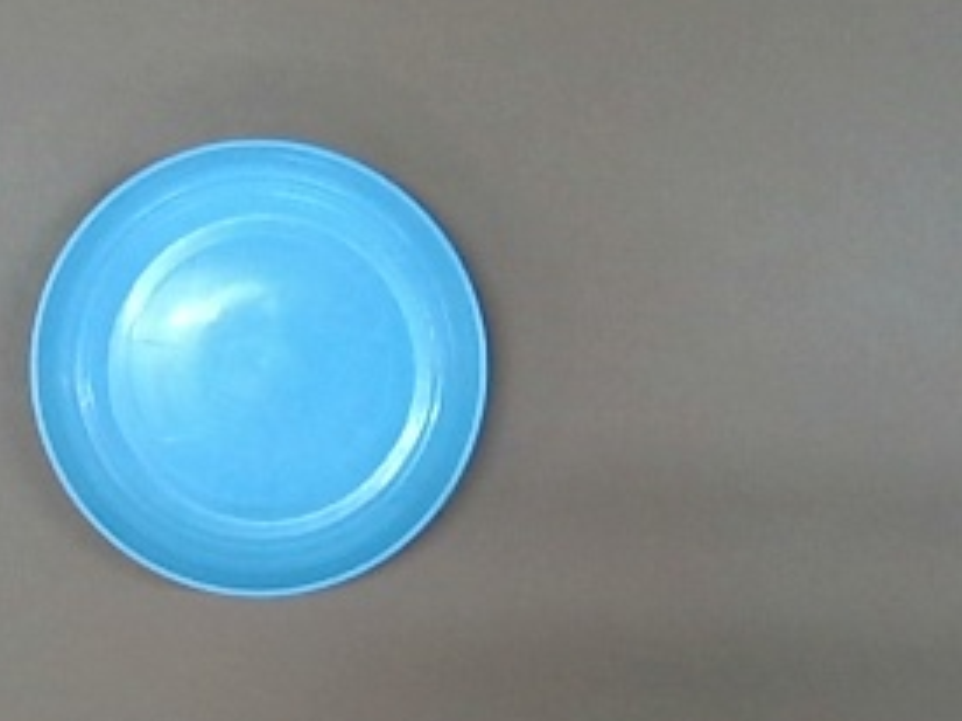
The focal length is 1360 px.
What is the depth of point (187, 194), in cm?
60.1
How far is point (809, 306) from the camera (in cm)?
63.0
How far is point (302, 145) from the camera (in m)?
0.59
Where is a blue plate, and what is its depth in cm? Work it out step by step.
Pixel: (260, 372)
Endpoints: (29, 369), (487, 369)
Size in the image = 487 − 29 = 458 px
True size ≈ 20.1 cm
Distance from the camera = focal length × true size ÷ size in the image = 1360 × 20.1 ÷ 458 = 59.7 cm
